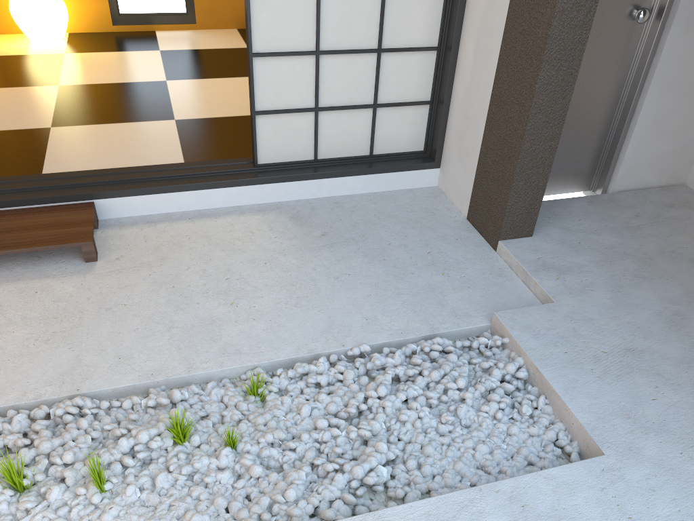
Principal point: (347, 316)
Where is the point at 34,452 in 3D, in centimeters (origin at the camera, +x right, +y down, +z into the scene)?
(-92, 40, 177)

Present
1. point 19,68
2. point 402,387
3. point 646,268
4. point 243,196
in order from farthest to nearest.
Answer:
point 19,68 > point 243,196 > point 646,268 > point 402,387

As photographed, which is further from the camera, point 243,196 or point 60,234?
point 243,196

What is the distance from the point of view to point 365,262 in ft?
8.67

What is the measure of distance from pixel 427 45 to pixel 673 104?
4.07 feet

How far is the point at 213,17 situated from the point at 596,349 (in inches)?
170

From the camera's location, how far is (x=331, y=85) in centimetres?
286

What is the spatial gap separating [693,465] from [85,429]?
1.84 meters

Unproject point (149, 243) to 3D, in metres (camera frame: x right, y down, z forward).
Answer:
(-0.88, -0.33, 2.68)

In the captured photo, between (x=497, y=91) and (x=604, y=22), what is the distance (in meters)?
0.63

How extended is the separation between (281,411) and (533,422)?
838 mm

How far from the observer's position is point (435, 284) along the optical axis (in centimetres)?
254

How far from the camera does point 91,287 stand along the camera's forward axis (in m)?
2.41

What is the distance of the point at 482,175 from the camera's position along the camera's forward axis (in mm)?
2783

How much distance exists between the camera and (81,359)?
2.08m

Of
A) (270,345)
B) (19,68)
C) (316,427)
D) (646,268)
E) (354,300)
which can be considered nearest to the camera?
(316,427)

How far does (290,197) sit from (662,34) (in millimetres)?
1874

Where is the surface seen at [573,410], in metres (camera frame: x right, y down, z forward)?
(0.73, 0.30, 1.93)

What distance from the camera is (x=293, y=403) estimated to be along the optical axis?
200 centimetres

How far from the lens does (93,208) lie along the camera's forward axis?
270 cm

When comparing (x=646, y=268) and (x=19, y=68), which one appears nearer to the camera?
(x=646, y=268)

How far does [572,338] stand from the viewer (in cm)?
221

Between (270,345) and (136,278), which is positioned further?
(136,278)
